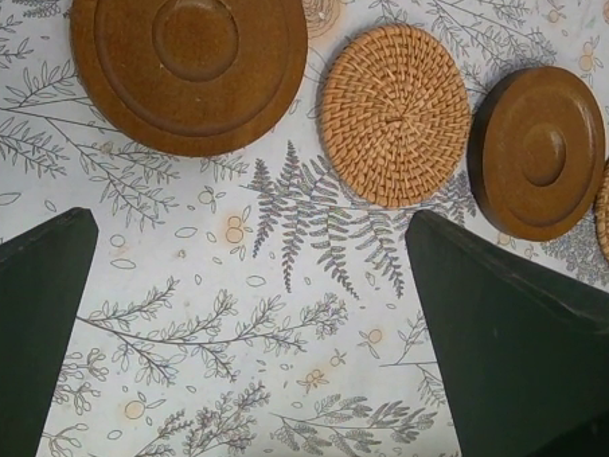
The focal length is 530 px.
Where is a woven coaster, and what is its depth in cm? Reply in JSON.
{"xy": [395, 102], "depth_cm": 28.2}
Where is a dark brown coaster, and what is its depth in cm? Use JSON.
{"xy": [188, 28], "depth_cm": 23.5}
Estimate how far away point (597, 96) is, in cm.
35.4
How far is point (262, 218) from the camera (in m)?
0.262
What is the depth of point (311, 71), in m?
0.268
